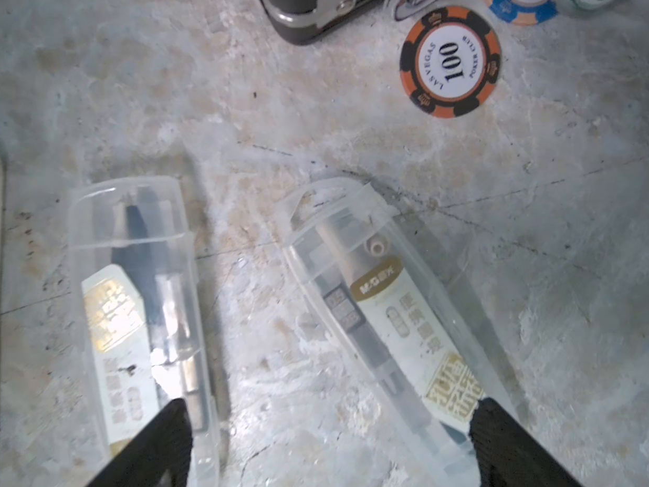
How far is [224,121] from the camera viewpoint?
0.473 feet

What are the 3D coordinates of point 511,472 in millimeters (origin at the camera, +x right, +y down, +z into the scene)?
(42, 47, 82)

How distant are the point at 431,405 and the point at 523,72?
0.439 feet

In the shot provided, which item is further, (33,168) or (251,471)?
(251,471)

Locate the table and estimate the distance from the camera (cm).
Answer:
(628,290), 16.3 cm

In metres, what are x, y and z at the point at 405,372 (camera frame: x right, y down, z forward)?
(0.032, 0.047, 0.145)

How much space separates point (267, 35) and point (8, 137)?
114mm

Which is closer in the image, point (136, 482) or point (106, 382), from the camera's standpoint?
point (136, 482)

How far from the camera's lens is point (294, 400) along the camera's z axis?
164 mm

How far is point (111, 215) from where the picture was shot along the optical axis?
13.6 centimetres

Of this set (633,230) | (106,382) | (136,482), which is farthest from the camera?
(633,230)

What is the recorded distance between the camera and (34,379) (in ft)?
0.51

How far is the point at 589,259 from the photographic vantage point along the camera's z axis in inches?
6.29

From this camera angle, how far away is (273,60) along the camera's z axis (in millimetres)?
141

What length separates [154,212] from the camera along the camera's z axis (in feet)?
0.45

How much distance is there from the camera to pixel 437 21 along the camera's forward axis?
0.14 m

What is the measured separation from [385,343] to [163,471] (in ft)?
0.28

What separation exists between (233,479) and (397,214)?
0.443 ft
